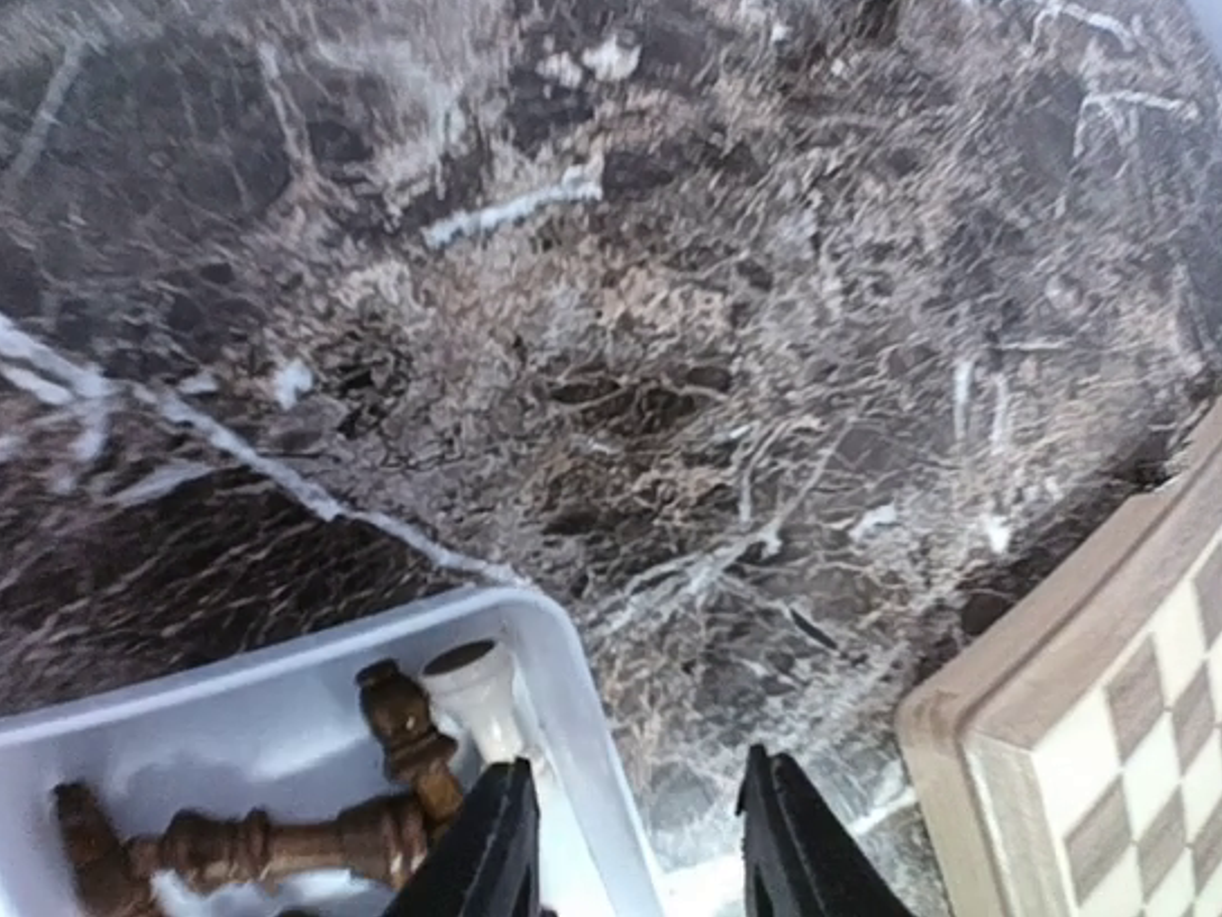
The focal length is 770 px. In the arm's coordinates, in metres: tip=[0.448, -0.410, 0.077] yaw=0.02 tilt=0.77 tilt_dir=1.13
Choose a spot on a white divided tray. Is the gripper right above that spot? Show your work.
White divided tray: pixel (254, 729)
Going straight down, the gripper lands at: (534, 725)
Offset right in the picture: about -0.053 m
Offset up in the picture: about -0.001 m
Picture right, in the arm's axes = (cos(yaw), sin(yaw)) = (cos(0.02), sin(0.02)) = (1.000, 0.020)
Picture up, in the arm's axes = (-sin(yaw), cos(yaw)) = (-0.020, 1.000)
Move = offset right * picture right + offset up * picture up = -0.053 * (1.000, 0.020) + (-0.001) * (-0.020, 1.000) = (-0.053, -0.002) m
Goal = tip + move = (0.448, -0.410) + (-0.053, -0.002) = (0.395, -0.412) m
Length of the move = sqrt((-0.053)^2 + (-0.002)^2) = 0.053 m
Lined up (within 0.02 m)? 0.053 >= 0.02, so no
